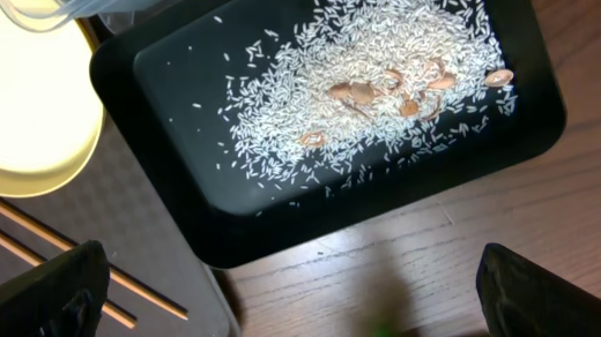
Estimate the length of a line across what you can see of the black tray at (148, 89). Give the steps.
Physical size ≈ 26.9 cm
Edge pixels: (132, 149), (528, 3)
Size in the image = √((528 − 132)² + (149 − 3)²) = 422 px
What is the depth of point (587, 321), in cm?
6.1
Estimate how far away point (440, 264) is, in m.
0.311
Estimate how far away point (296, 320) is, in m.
0.344
